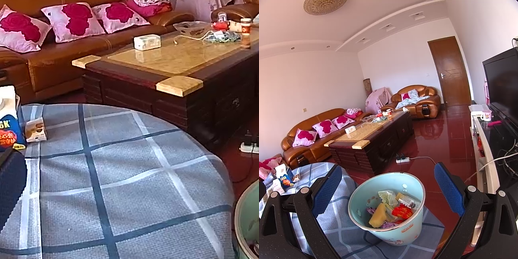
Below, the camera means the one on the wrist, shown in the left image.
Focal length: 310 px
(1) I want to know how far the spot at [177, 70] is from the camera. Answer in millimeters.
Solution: 1350 mm
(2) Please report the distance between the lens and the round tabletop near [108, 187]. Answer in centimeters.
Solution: 42.4 cm
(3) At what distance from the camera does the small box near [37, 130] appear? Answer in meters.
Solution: 0.548 m
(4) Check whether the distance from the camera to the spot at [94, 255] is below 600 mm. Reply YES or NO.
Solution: YES
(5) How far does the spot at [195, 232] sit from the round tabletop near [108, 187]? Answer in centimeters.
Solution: 14.5 cm
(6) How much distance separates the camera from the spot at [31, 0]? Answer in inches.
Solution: 98.4 in
